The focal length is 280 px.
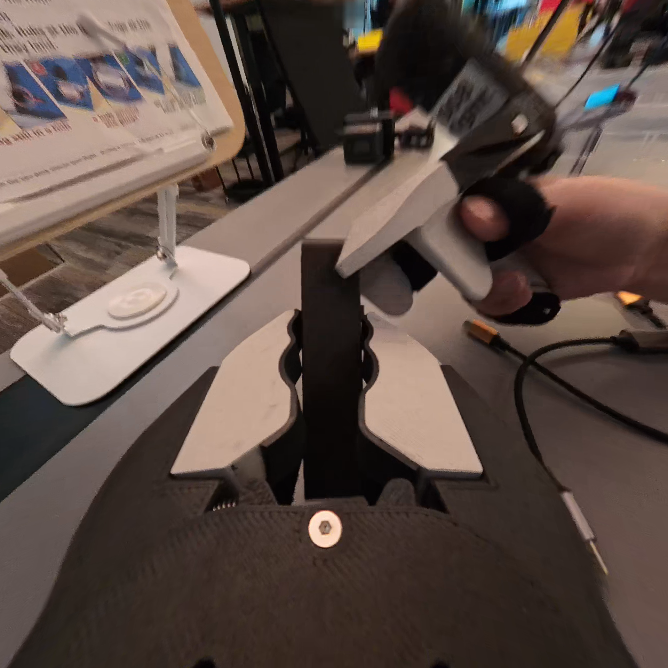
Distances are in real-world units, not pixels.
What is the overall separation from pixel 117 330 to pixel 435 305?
0.325 m

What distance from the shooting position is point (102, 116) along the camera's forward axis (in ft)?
0.635

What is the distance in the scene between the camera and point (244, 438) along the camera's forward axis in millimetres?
70

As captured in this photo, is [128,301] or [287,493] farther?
[128,301]

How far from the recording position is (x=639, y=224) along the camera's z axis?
0.458ft

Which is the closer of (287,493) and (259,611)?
(259,611)

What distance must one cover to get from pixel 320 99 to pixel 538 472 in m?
1.029

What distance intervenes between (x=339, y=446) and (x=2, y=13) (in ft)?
0.995

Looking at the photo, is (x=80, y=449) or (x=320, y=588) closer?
(x=320, y=588)

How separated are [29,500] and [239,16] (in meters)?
2.657

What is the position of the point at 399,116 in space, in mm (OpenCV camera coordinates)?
(742, -2465, 3169)

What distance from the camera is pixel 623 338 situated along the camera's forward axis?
8.26 inches

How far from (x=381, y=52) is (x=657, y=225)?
0.579 ft

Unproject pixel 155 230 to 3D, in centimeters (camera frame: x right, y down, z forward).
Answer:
(-142.9, -82.9, 224.5)

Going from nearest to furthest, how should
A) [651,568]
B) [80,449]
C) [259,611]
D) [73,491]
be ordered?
[259,611], [651,568], [73,491], [80,449]

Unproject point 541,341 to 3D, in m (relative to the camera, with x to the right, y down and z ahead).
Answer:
(0.168, 0.006, 0.226)

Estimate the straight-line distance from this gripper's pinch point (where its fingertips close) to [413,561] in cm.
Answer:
10.9

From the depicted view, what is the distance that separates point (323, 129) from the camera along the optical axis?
32.11 inches

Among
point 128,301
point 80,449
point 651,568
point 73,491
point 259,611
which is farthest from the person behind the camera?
point 128,301

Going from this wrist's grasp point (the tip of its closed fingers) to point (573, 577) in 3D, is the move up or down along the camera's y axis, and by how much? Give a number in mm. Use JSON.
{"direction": "down", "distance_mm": 50}

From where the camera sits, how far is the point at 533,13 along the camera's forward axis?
1538 mm

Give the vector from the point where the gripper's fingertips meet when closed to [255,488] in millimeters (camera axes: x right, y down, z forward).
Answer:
(-16, 42, -85)

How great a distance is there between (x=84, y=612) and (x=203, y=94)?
0.332m

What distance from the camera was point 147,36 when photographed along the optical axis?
8.43 inches

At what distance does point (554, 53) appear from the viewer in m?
1.329

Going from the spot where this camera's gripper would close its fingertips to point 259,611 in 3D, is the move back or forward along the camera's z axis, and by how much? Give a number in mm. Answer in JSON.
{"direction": "back", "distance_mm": 103}

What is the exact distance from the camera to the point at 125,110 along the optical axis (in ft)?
0.667
